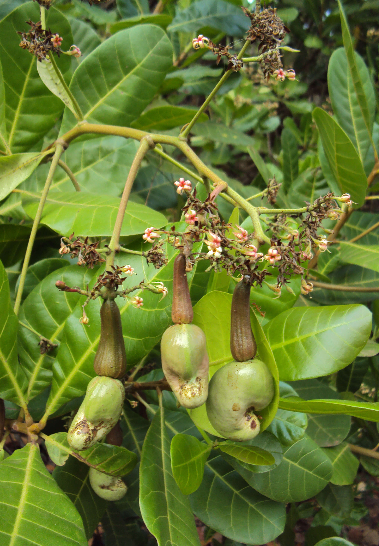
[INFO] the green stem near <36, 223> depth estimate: 27 centimetres
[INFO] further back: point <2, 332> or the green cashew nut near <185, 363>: point <2, 332>
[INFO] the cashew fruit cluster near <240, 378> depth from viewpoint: 21 centimetres
